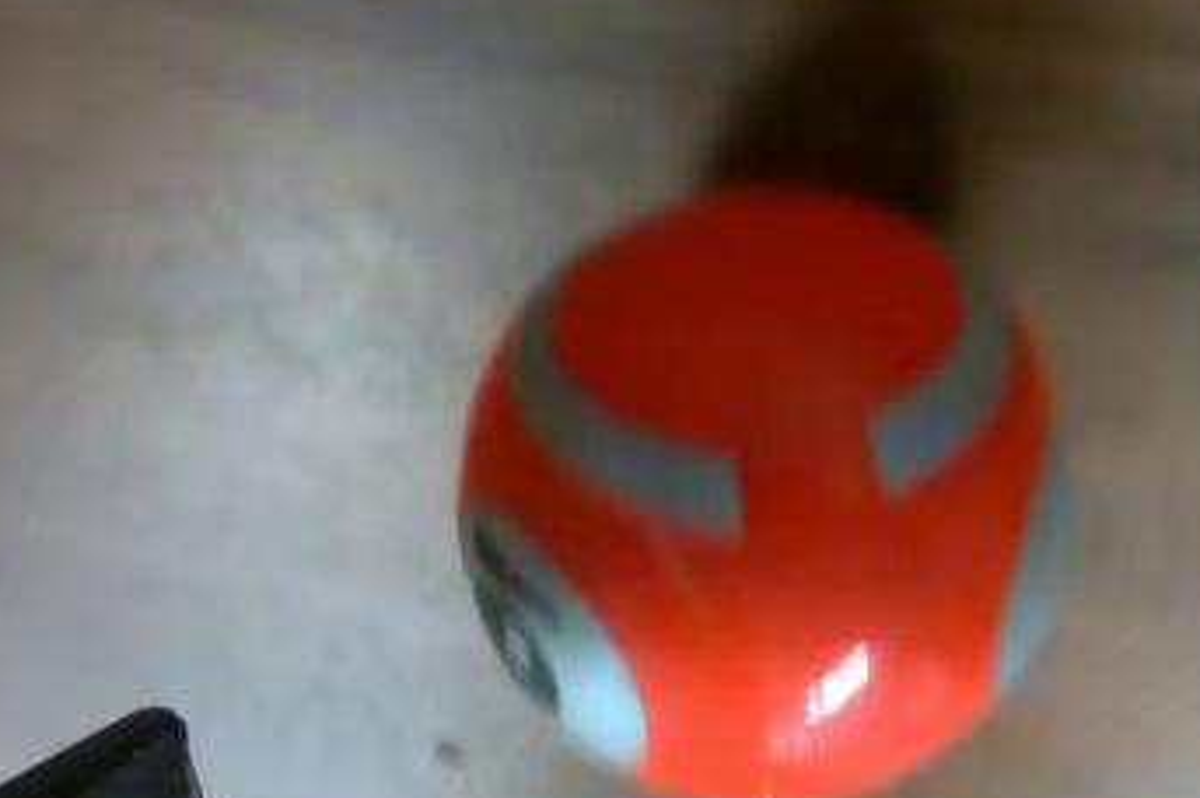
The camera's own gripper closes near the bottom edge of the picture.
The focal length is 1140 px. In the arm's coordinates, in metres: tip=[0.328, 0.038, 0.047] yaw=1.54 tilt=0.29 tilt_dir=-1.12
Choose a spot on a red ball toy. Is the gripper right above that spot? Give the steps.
Red ball toy: at (767, 488)
Going straight down, the gripper lands at: (738, 765)
Error right in the image ~ -0.001 m
Error up in the image ~ 0.024 m
Image right, in the arm's axes = (cos(yaw), sin(yaw)) = (cos(1.54), sin(1.54)) = (0.031, 1.000)
Image up, in the arm's axes = (-sin(yaw), cos(yaw)) = (-1.000, 0.031)
Move = error right * image right + error up * image up = -0.001 * (0.031, 1.000) + 0.024 * (-1.000, 0.031) = (-0.024, 0.000) m
Target = tip + move = (0.328, 0.038) + (-0.024, 0.000) = (0.304, 0.038) m
Distance to move = sqrt((-0.024)**2 + 0.000**2) = 0.024 m
Lined up (within 0.02 m)? 0.024 >= 0.02, so no
